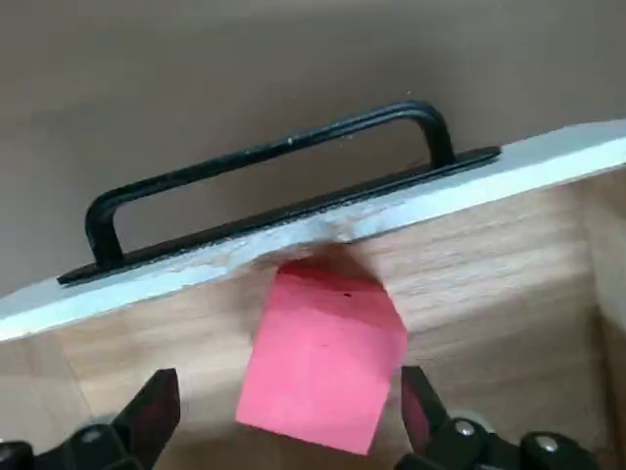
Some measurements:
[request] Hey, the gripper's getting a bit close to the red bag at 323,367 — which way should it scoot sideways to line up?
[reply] right
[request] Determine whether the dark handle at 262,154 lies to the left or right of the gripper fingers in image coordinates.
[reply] left
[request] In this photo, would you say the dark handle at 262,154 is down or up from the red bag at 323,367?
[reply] up
